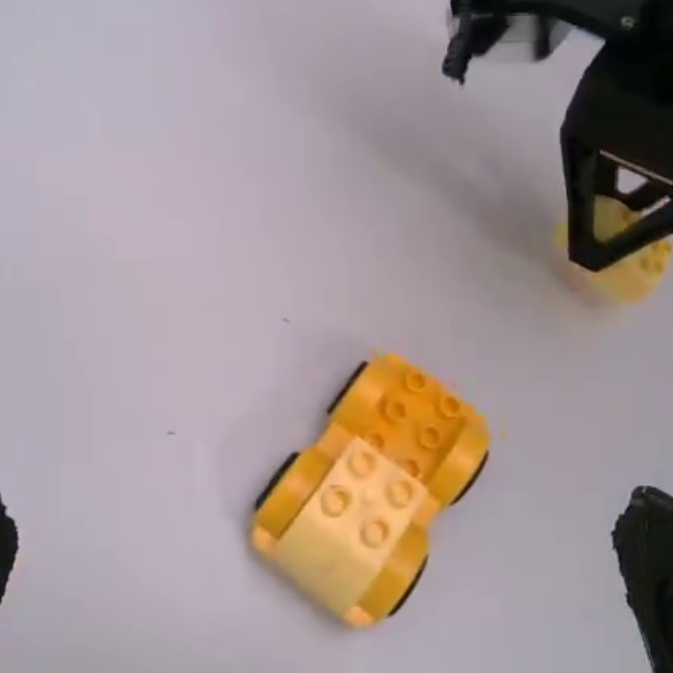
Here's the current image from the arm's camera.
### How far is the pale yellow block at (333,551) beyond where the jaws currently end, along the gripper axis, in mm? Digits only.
77

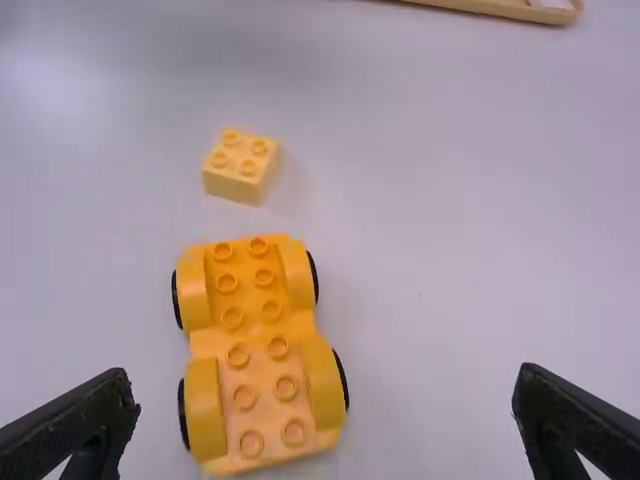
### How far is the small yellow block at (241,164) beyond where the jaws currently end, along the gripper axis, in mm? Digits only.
135

